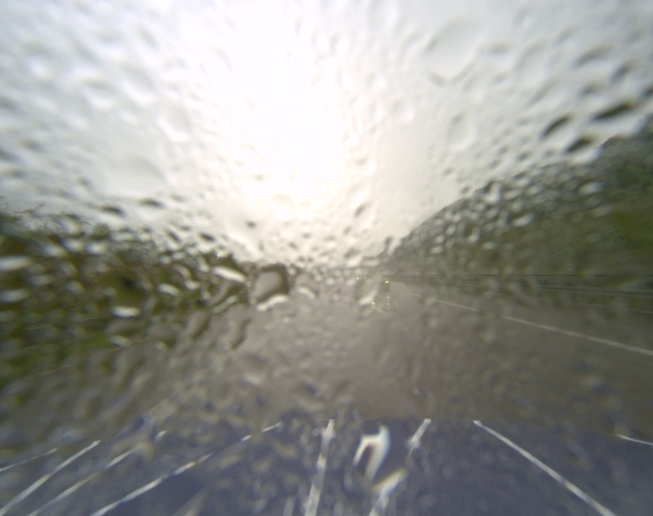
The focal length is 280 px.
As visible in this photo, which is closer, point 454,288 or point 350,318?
point 350,318

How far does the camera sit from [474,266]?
73.4 meters

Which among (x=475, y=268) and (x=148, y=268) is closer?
(x=148, y=268)

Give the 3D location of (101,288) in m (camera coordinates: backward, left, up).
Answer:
(-13.22, 10.40, -1.45)

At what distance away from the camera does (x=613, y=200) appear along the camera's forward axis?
5952 cm

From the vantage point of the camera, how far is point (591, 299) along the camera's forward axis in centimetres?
1160

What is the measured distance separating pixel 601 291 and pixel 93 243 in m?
25.0

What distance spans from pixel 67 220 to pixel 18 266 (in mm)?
5466

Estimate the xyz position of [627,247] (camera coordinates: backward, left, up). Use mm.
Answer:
(-34506, -37467, 1143)

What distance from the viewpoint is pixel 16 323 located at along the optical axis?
8.70 m

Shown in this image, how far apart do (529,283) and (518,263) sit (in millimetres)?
42369

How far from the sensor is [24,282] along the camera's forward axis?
10.7 m

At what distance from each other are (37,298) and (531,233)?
88.1m

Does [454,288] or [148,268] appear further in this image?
[454,288]

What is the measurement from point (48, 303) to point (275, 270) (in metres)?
45.8

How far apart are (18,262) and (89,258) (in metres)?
4.21

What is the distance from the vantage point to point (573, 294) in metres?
11.9

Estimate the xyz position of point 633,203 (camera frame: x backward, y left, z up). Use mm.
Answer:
(-50794, -55797, 9656)

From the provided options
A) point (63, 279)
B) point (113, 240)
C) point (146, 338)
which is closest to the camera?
point (146, 338)

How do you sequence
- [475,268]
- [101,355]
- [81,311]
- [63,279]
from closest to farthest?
1. [101,355]
2. [81,311]
3. [63,279]
4. [475,268]

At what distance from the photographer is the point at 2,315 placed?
879 centimetres

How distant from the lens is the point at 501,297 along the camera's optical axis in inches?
682

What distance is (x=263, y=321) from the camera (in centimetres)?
1043
